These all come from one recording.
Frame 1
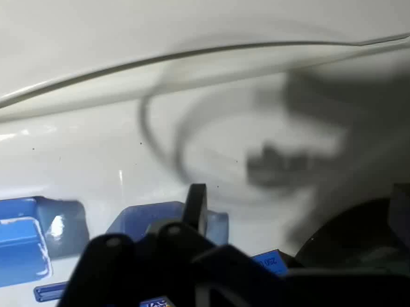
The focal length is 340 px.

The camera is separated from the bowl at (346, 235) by 39 cm.
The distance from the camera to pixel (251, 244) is 38 cm.
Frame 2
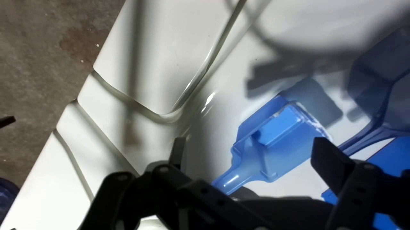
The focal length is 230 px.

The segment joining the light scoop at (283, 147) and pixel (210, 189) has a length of 17 cm.
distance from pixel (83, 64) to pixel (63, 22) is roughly 20 cm
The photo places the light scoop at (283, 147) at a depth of 24 cm.
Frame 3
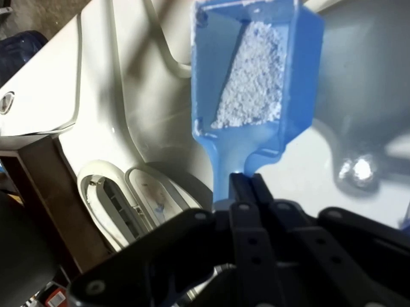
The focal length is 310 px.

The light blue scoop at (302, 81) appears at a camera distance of 16 cm.
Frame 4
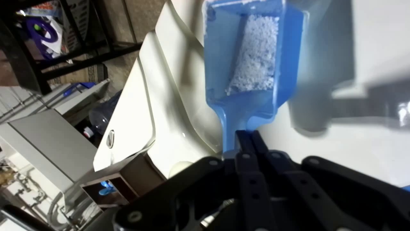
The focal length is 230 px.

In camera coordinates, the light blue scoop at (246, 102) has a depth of 17 cm.
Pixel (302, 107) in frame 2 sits 24 cm from the camera.
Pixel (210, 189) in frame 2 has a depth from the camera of 9 cm.
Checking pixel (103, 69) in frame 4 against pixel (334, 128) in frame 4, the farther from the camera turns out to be pixel (103, 69) in frame 4.
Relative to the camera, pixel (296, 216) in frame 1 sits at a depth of 38 cm.
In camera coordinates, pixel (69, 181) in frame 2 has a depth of 37 cm.
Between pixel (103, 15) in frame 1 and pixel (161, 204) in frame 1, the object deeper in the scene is pixel (161, 204) in frame 1.
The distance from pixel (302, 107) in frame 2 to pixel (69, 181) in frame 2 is 35 cm.
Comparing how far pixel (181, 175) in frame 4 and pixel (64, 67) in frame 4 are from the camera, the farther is pixel (64, 67) in frame 4.
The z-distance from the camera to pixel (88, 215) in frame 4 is 149 cm.
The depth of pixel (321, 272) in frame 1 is 10 cm.
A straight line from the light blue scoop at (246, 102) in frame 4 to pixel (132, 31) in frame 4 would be 162 cm long.
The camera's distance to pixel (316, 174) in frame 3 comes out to 24 cm.
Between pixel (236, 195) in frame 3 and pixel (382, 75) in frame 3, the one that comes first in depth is pixel (236, 195) in frame 3.
